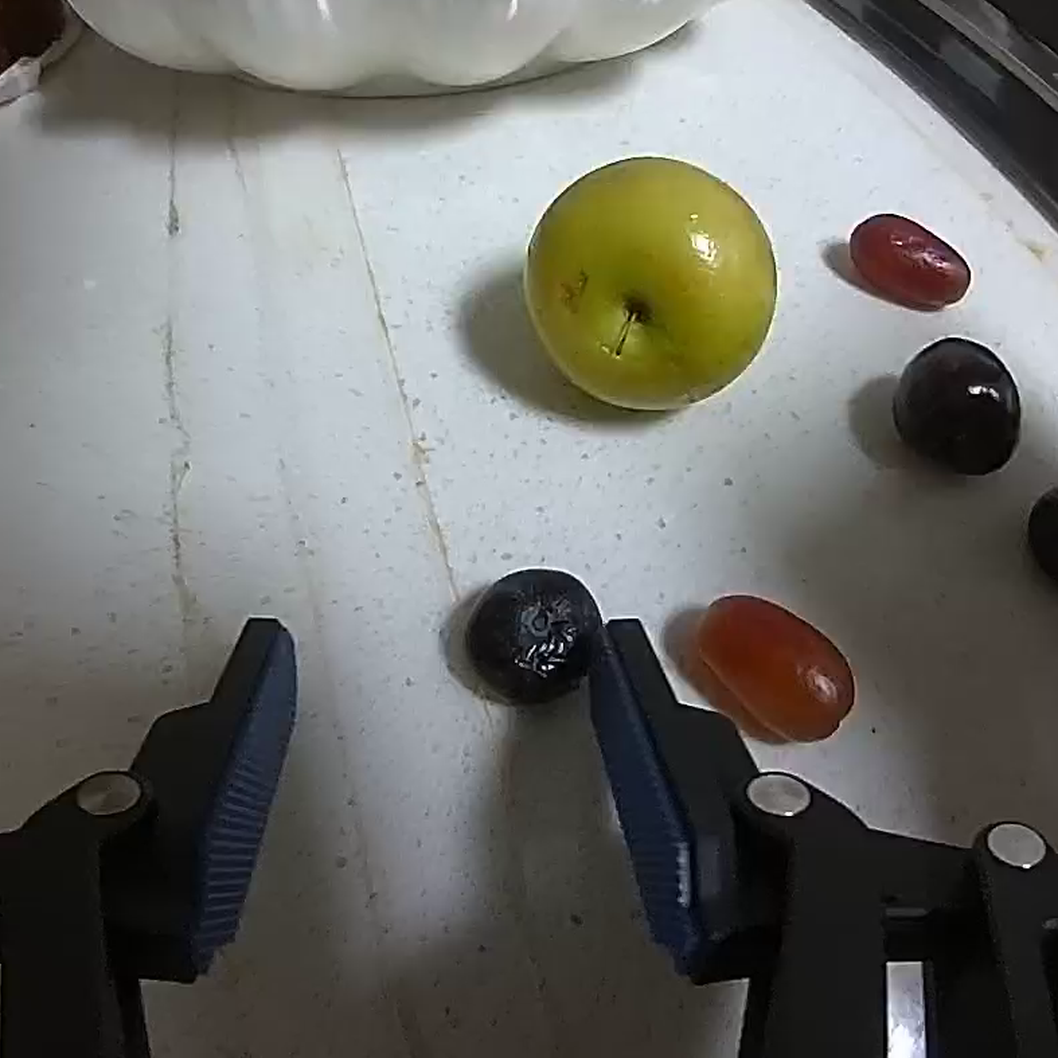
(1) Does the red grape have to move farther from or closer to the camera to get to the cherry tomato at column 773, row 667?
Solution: Closer.
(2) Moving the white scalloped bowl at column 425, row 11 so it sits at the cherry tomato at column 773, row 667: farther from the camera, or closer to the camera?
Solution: Closer.
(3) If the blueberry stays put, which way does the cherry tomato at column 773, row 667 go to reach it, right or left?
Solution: Left.
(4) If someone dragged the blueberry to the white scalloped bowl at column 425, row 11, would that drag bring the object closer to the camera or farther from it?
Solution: Farther.
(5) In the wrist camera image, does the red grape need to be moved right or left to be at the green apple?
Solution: Left.
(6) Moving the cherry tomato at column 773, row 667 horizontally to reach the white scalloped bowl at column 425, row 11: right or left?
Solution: Left.
